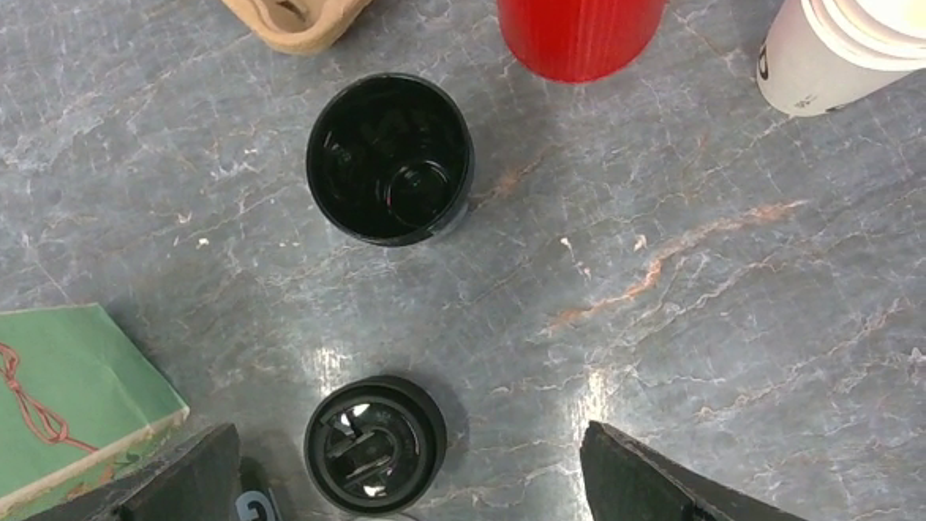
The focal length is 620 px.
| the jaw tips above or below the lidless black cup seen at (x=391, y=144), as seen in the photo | below |
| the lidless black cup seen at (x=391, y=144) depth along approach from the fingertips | 26 centimeters |
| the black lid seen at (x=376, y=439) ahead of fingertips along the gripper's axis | 13 centimeters |
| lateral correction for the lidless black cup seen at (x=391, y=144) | left |
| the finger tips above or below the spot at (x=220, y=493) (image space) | above |
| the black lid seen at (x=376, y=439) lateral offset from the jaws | 2 centimeters to the left |
